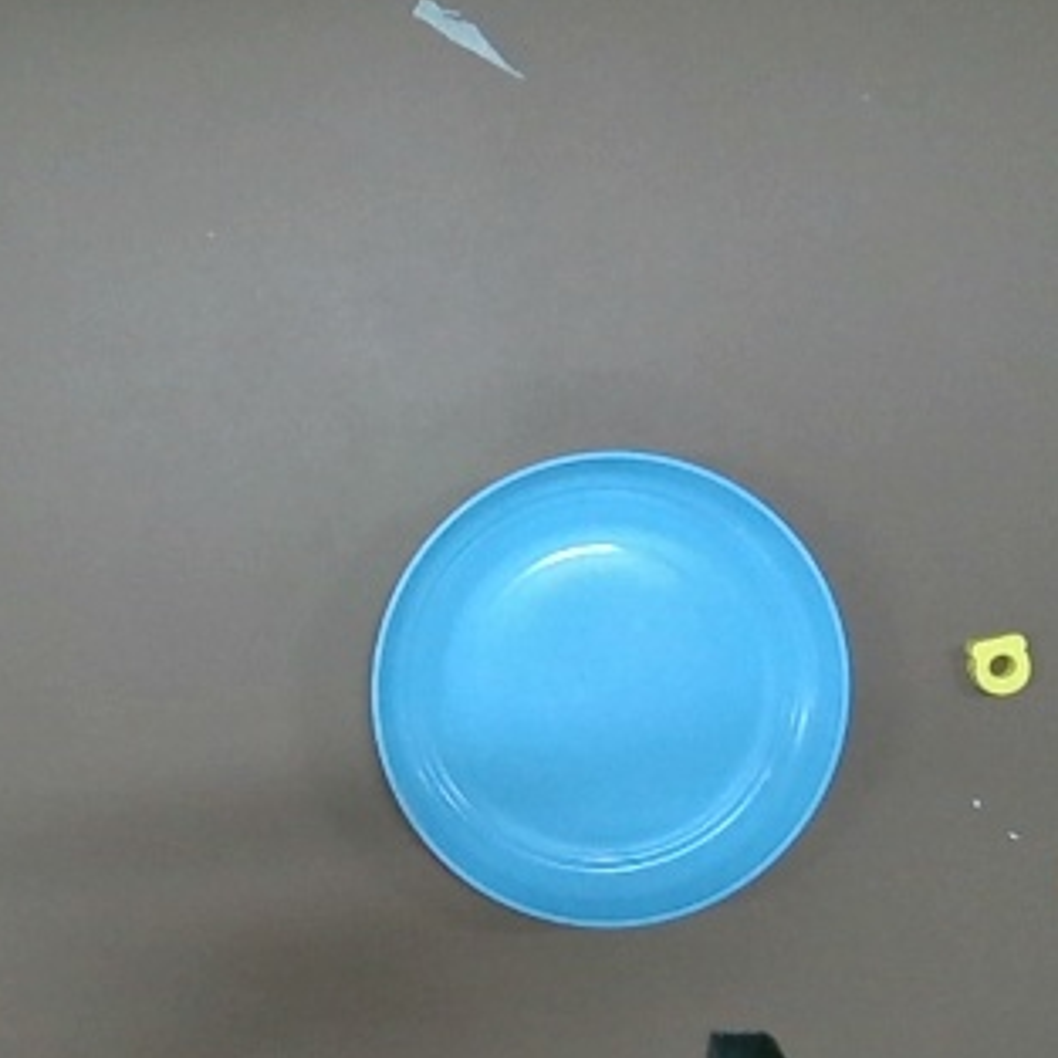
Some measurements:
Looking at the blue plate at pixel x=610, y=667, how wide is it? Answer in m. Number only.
0.197
